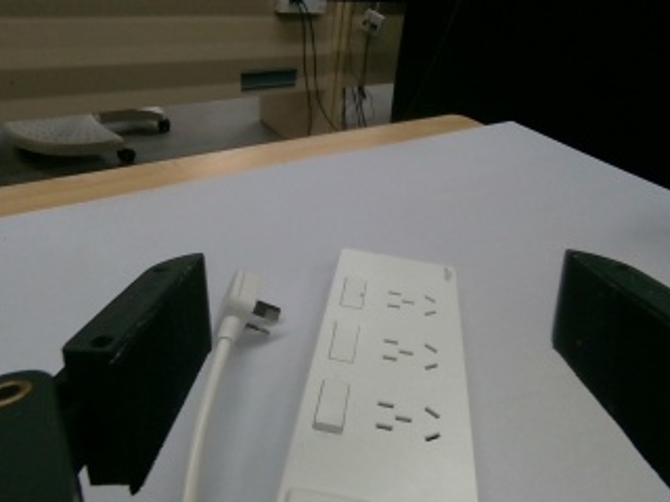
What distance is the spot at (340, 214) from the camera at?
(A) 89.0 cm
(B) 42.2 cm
B

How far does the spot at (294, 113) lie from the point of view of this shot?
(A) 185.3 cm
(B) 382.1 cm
A

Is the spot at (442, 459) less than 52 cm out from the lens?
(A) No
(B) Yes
B

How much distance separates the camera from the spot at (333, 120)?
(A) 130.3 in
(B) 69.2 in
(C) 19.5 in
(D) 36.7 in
B

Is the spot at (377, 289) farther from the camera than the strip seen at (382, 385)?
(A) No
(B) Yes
B

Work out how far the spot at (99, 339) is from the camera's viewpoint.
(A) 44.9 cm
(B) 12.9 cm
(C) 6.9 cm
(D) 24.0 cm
C

